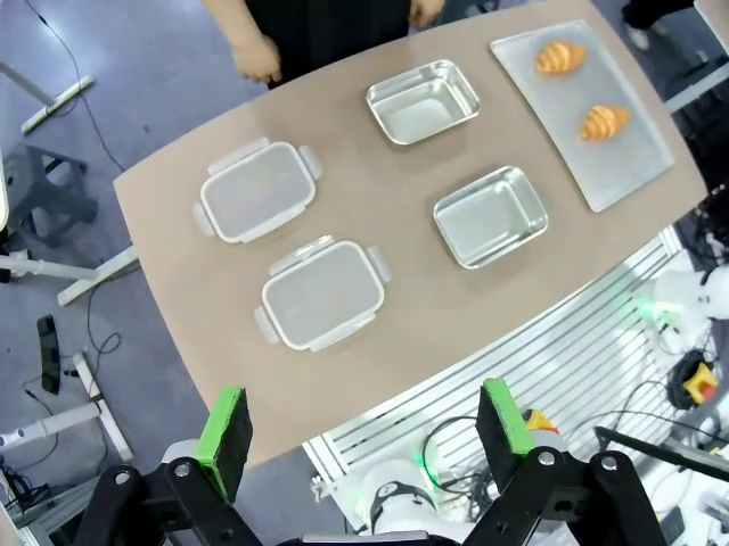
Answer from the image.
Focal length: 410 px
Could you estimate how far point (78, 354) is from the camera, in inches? 60.2 in
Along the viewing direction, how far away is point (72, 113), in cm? 160.8 cm
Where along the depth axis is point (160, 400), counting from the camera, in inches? 61.7 in
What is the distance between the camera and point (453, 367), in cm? 82.5 cm
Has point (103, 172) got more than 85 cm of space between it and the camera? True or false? True
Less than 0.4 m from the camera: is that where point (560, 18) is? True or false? False
